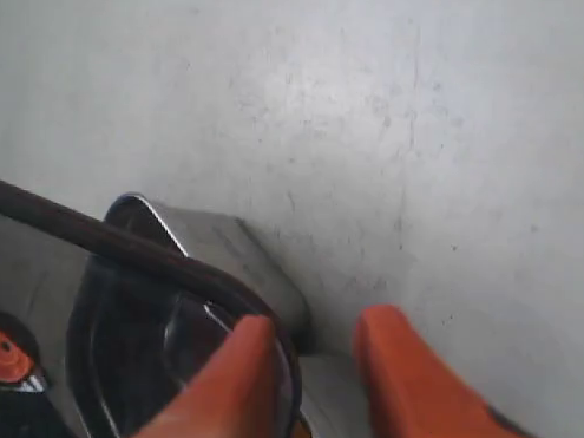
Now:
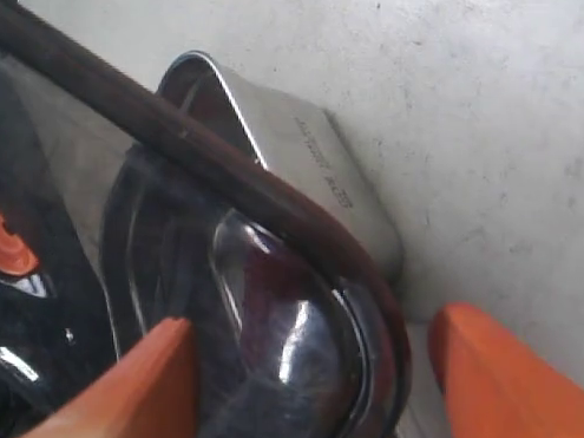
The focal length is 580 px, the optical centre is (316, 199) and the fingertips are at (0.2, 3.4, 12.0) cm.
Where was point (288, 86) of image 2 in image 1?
[205, 206]
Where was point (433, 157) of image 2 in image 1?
[315, 236]
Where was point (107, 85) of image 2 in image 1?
[75, 222]
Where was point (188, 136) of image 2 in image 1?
[134, 247]
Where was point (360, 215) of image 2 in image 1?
[271, 287]
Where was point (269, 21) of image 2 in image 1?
[183, 161]
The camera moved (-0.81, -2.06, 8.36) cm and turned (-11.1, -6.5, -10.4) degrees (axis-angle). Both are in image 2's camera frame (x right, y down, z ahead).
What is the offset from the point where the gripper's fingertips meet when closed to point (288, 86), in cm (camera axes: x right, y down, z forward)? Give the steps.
In image 1: (205, 206)
Lens distortion: small
Corrected for the turn = (205, 206) rotated by (11.1, 6.5, 10.4) degrees = (281, 79)
Disparity in x = 281 - 288 = -7 px, too small to triangulate
Estimated depth ≈ 29.1 cm
Right of the camera = (x - centre x) * depth / focal length = (288 - 316) * 29.1 / 580 = -1.4 cm
Down from the camera = (y - centre y) * depth / focal length = (86 - 199) * 29.1 / 580 = -5.7 cm
Offset = (right, down, depth) - fingertips = (-1.4, -5.7, 29.1) - (0.2, 3.4, 12.0) = (-1.6, -9.1, 17.1) cm
Would closing now pinch that exact spot? no
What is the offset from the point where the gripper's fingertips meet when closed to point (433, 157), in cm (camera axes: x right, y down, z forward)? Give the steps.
In image 1: (315, 236)
Lens distortion: small
Corrected for the turn = (315, 236) rotated by (11.1, 6.5, 10.4) degrees = (385, 129)
Disparity in x = 385 - 433 = -48 px
Pixels from centre = 385 - 316 = 69 px
Depth = (focal length * move right - pixels from centre * move ahead) / disparity = (580 * (-0.81) - 69 * 8.36) / (-48) = (-469.8 - 576.84) / (-48) = -1046.64 / (-48) = 21.8 cm
Right of the camera = (x - centre x) * depth / focal length = (433 - 316) * 21.8 / 580 = 4.4 cm
Down from the camera = (y - centre y) * depth / focal length = (157 - 199) * 21.8 / 580 = -1.6 cm
Offset = (right, down, depth) - fingertips = (4.4, -1.6, 21.8) - (0.2, 3.4, 12.0) = (4.2, -5.0, 9.8) cm
Would closing now pinch that exact spot? no
